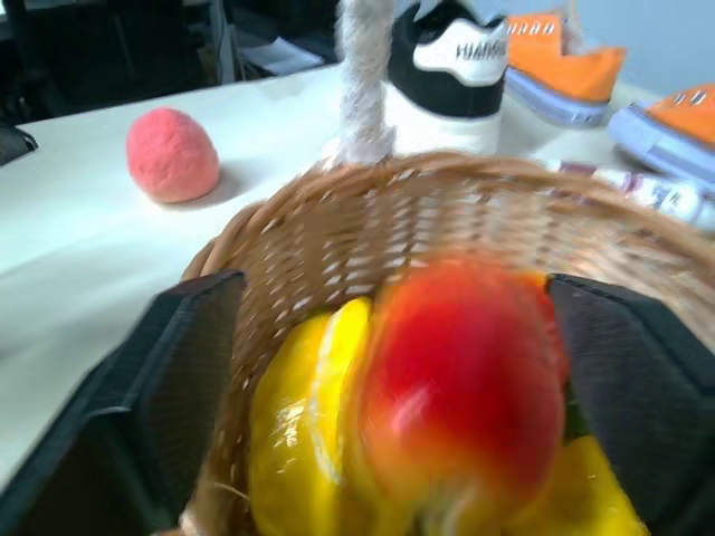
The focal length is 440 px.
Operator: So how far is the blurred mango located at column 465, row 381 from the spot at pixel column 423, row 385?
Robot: 0.010 m
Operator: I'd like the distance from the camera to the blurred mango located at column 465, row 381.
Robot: 0.107 m
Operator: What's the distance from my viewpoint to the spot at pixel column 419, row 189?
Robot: 0.203 m
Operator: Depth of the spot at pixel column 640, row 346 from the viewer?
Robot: 0.070 m
